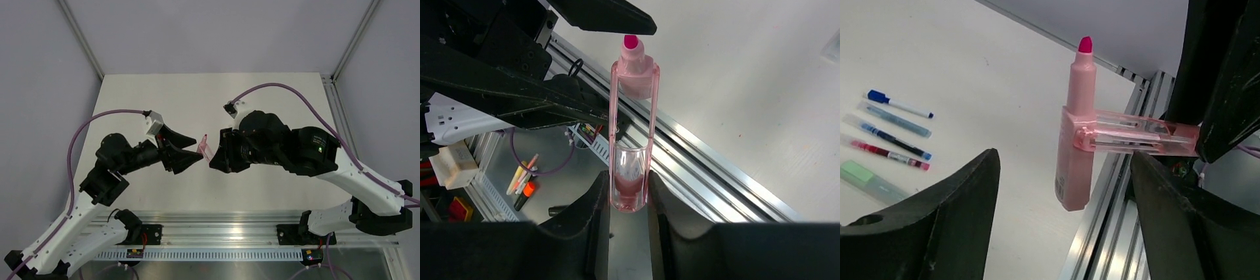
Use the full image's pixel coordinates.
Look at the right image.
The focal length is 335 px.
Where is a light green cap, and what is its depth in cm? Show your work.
Location: (857, 172)
Edge pixels: (841, 166), (868, 182)
Size in pixels = √((868 - 841)² + (182 - 166)²) = 31 px
Actual size ≈ 4.2 cm
Distance from the camera = focal length · actual size / size in pixels = 335 · 4.2 / 31 = 45.4 cm
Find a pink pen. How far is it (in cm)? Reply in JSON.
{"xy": [1079, 132], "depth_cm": 13.5}
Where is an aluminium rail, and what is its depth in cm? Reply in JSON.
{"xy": [1106, 235], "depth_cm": 51.5}
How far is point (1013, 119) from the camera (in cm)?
60.3
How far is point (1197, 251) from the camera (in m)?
0.074
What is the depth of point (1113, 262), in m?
0.489
